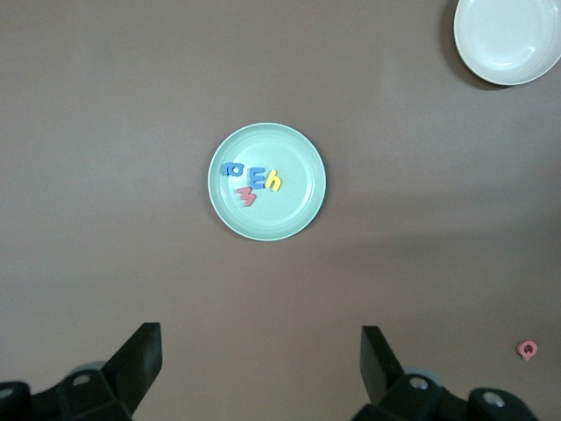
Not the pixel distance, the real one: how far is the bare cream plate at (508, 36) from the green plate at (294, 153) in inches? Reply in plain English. distance from the bare cream plate at (508, 36) to the green plate at (294, 153) is roughly 16.6 inches
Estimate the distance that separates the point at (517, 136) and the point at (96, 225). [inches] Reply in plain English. The straight-line distance between the point at (517, 136) and the point at (96, 225) is 30.4 inches.
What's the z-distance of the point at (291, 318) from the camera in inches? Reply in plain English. The distance between the camera and the point at (291, 318) comes out to 24.8 inches.
